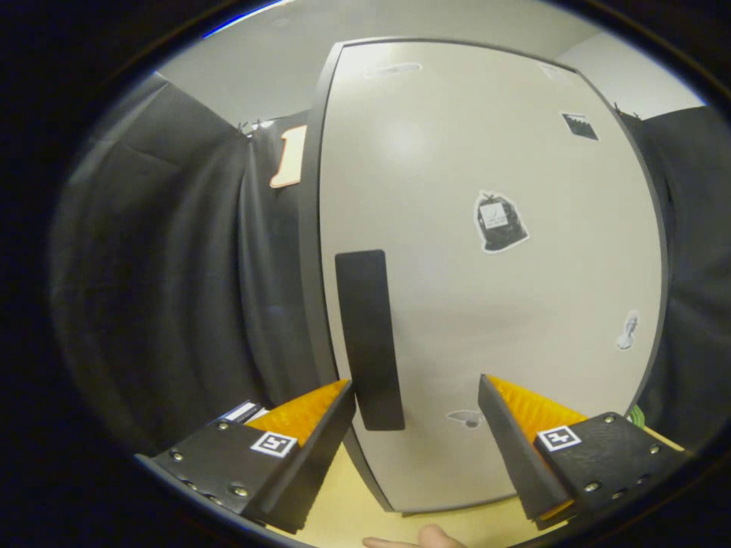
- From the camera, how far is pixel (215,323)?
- 25.4 inches, roughly.
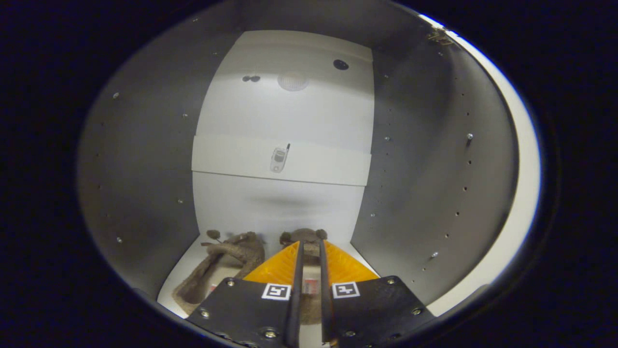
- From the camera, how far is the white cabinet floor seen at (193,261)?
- 6.7 inches, roughly.
